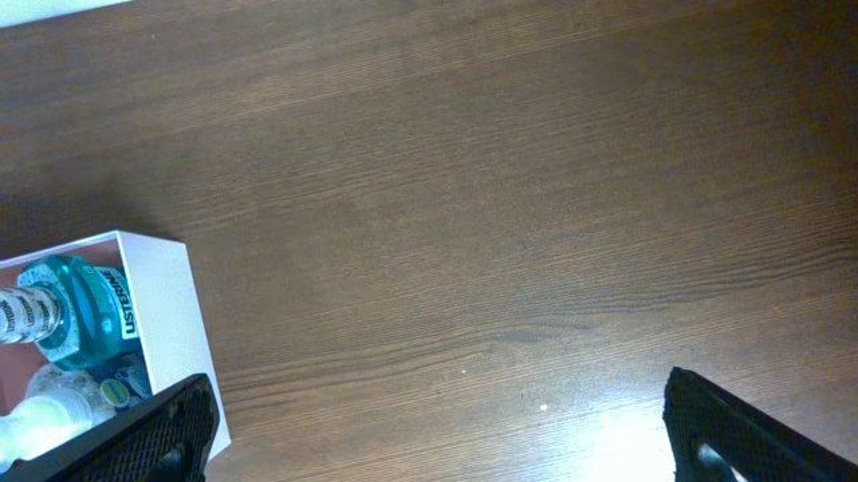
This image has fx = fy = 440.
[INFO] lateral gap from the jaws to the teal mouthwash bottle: 23.2 cm left.
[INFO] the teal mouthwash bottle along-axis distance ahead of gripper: 16.0 cm.
